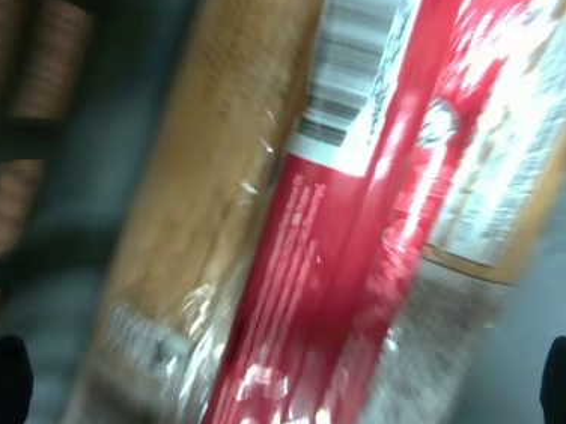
Question: Give the straight-line distance between the barcode at (x=374, y=0) and the tool tip. Answer in inches.
Answer: 3 inches

